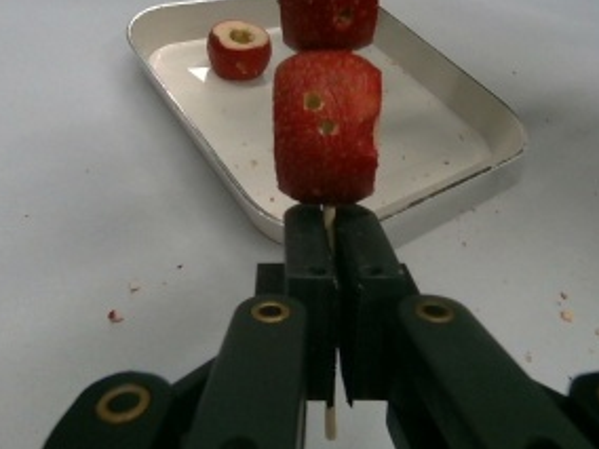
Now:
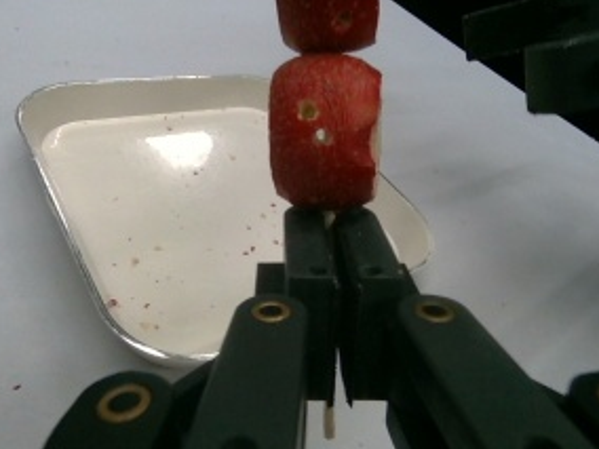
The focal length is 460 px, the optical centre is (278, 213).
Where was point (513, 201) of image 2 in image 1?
[597, 98]
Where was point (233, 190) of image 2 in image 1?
hidden
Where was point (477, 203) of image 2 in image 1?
[560, 101]
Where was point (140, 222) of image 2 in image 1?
[249, 130]
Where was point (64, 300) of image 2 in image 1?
[199, 198]
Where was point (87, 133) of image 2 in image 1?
[184, 54]
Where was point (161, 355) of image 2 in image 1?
hidden
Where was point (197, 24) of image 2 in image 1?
out of view
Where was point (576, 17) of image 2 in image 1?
out of view
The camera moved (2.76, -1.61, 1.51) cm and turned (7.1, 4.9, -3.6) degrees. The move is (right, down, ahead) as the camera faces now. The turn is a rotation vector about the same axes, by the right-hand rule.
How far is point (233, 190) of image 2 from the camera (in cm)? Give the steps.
Same point in image 1: hidden, so can't triangulate
Depth by eye ≈ 21.4 cm
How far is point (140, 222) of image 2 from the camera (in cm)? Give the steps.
Same point in image 1: (249, 130)
Lens distortion: small
Corrected for the turn = (249, 130) rotated by (-7.1, -4.9, 3.6) degrees = (213, 185)
Shift in x = 213 − 140 = 73 px
Pixels from centre = 213 − 278 = -65 px
Depth = (focal length × move right − pixels from centre × move ahead) ÷ shift = (460 × 2.76 − (-65) × 1.51) ÷ 73 = (1269.6 − (-98.15)) ÷ 73 = 1367.75 ÷ 73 = 18.7 cm
